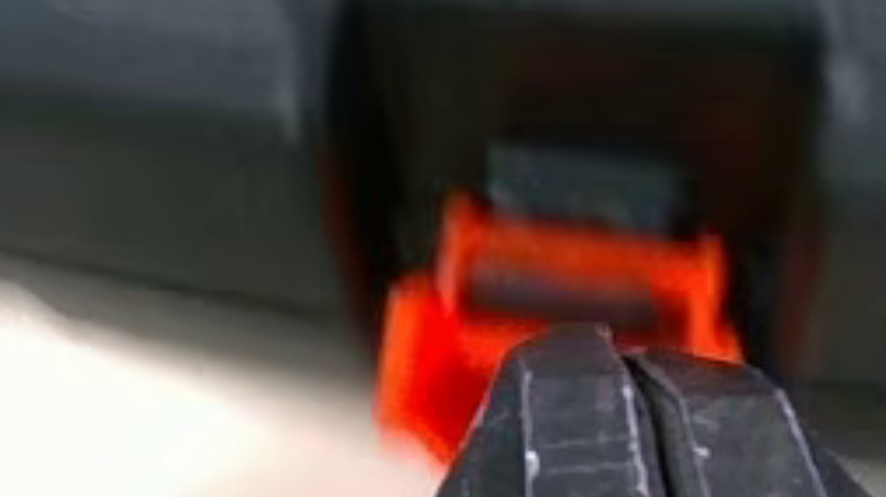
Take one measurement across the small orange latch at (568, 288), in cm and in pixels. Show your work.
True size ≈ 2.8 cm
Endpoints: (381, 353), (712, 239)
Apparent size = √((712 − 381)² + (353 − 239)²) = 350 px
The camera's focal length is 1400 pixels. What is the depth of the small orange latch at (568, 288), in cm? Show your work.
Depth = focal length × true size ÷ apparent size = 1400 × 2.8 ÷ 350 = 11.2 cm
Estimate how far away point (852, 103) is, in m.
0.09
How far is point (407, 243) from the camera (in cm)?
12.3
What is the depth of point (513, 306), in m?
0.11
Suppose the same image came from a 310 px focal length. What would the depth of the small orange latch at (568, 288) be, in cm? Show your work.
Depth = focal length × true size ÷ apparent size = 310 × 2.8 ÷ 350 = 2.5 cm
